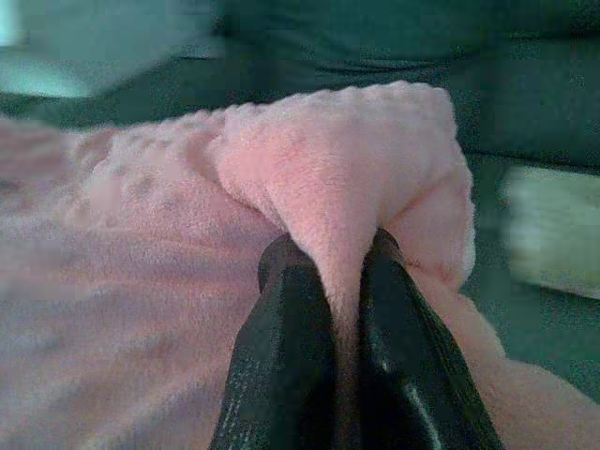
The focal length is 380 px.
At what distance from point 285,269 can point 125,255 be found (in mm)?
55

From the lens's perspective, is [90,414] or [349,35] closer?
[90,414]

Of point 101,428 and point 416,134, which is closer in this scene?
point 101,428

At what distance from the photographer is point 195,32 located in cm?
83.5

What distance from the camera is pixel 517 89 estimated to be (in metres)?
0.82

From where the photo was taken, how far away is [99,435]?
7.4cm

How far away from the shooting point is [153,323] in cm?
9.1

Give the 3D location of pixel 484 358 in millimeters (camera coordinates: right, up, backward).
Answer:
(38, -28, -78)

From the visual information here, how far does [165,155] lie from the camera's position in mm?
132

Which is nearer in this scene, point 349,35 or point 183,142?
point 183,142

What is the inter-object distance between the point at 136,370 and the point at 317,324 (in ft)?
0.16

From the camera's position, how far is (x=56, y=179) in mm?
149

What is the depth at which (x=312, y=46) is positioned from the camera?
85.9 cm

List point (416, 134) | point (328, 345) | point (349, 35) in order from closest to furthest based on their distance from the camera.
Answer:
1. point (328, 345)
2. point (416, 134)
3. point (349, 35)

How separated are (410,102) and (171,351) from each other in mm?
117

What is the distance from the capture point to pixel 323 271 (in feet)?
0.22

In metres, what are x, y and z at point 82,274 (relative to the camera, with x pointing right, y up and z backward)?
(-0.057, -0.013, -0.099)

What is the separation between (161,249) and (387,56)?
0.84 metres

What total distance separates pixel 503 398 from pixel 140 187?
113mm

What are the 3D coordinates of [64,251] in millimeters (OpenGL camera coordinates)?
(-65, -8, -103)

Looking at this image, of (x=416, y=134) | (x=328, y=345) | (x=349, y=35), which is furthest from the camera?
(x=349, y=35)

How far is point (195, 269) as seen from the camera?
10.0 cm

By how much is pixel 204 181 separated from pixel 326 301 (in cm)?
6.4
